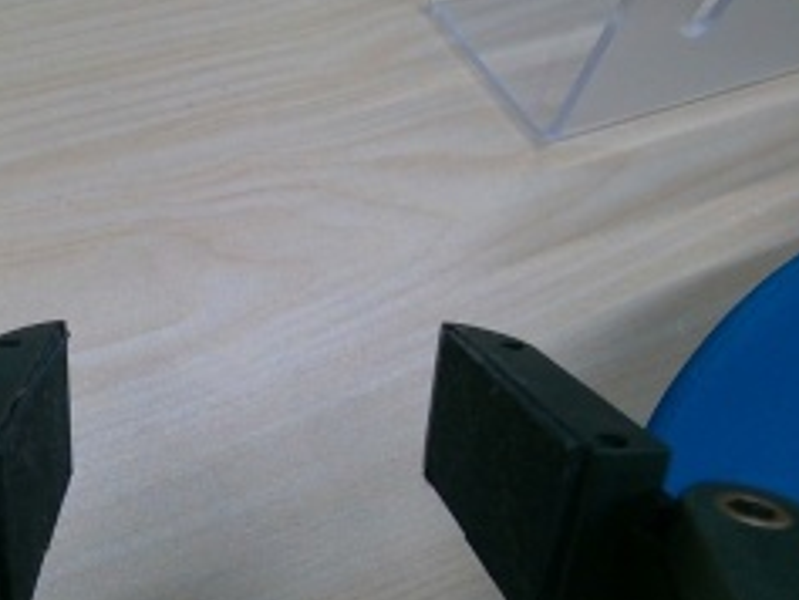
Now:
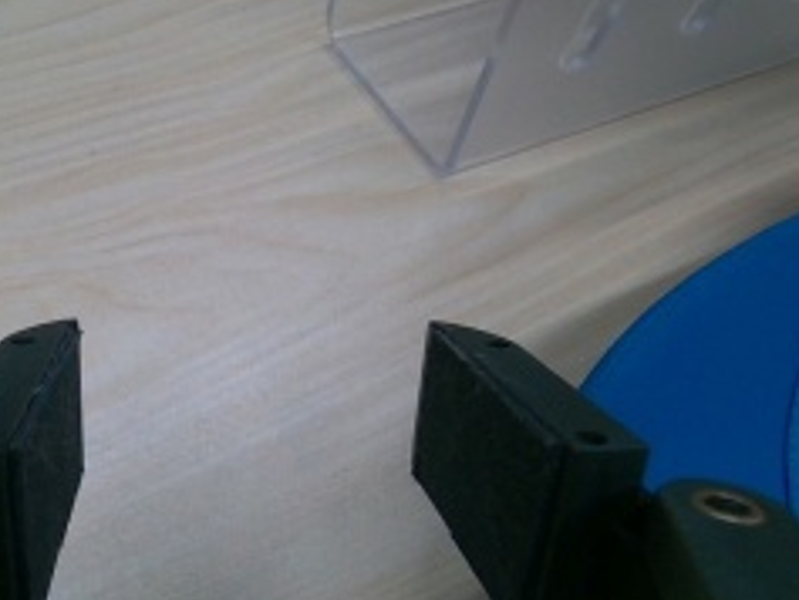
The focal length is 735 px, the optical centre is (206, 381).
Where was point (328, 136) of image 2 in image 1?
[427, 98]
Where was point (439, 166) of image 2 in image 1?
[541, 133]
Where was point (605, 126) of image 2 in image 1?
[711, 98]
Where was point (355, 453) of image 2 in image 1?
hidden
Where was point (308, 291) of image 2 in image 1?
[407, 250]
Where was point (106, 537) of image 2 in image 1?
[208, 478]
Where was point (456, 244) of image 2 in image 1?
[557, 210]
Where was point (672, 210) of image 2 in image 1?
[780, 186]
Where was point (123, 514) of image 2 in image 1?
[224, 456]
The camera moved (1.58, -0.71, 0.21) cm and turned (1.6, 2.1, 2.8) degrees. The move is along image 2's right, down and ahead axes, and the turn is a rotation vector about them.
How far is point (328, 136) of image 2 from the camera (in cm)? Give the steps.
Match in image 1: (427, 98)
Lens distortion: small
Corrected for the turn = (427, 98) rotated by (-1.6, -2.1, -2.8) degrees = (383, 114)
Parallax in x = 383 - 328 = 55 px
Pixels from centre = 383 - 206 = 177 px
Depth = (focal length × move right - pixels from centre × move ahead) / parallax = (735 × 1.58 - 177 × 0.21) / 55 = (1161.3 - 37.17) / 55 = 1124.13 / 55 = 20.4 cm
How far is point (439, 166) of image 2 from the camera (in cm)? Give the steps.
Match in image 1: (541, 133)
Lens distortion: small
Corrected for the turn = (541, 133) rotated by (-1.6, -2.1, -2.8) degrees = (494, 144)
Parallax in x = 494 - 439 = 55 px
Pixels from centre = 494 - 206 = 288 px
Depth = (focal length × move right - pixels from centre × move ahead) / parallax = (735 × 1.58 - 288 × 0.21) / 55 = (1161.3 - 60.48) / 55 = 1100.82 / 55 = 20.0 cm
